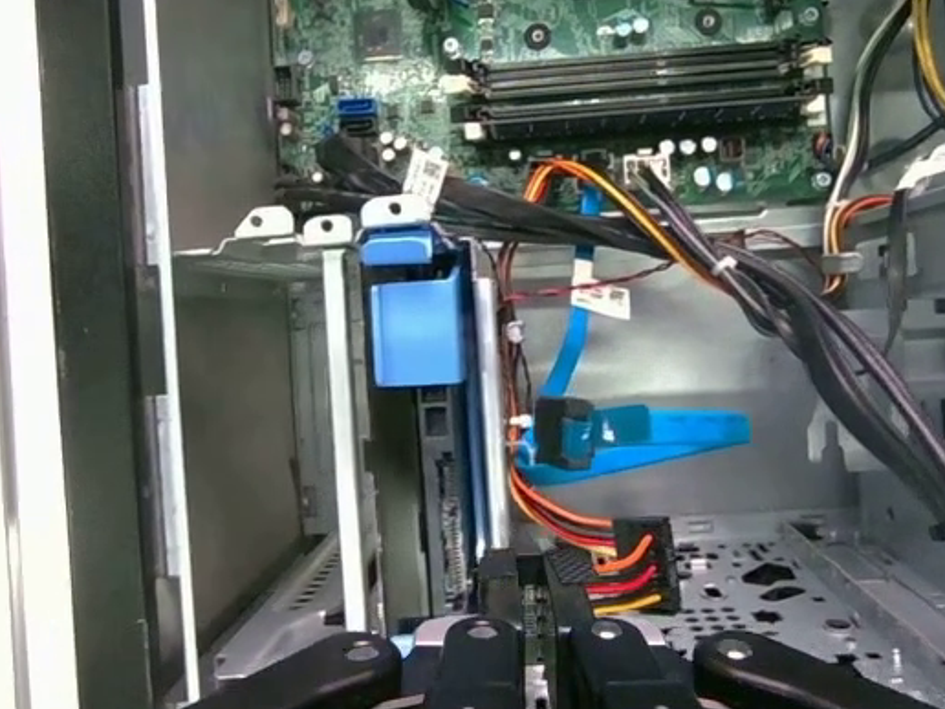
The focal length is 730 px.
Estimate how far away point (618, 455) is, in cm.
21.9
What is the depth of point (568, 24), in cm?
32.1
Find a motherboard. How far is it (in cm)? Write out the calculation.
Position in the image: (499, 13)
Endpoints: (275, 32), (823, 32)
Size in the image = 823 - 275 = 548 px
Physical size ≈ 24.2 cm
Distance = focal length * physical size / size in the image = 730 * 24.2 / 548 = 32.2 cm
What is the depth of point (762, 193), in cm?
31.5
